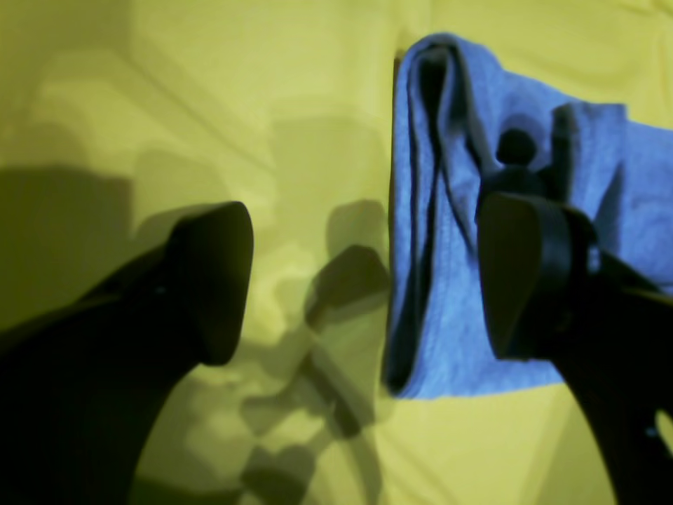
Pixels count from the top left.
**The shirt near (451, 210) and the spot at (156, 226): which one is nearer to the camera? Format: JSON**
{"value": "spot at (156, 226)"}

**distance camera the spot at (440, 416)
(in metres) Format: JSON**
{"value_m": 0.162}

**The table near (92, 84): more than 0.081m from the lens or not? Format: JSON**
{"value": true}

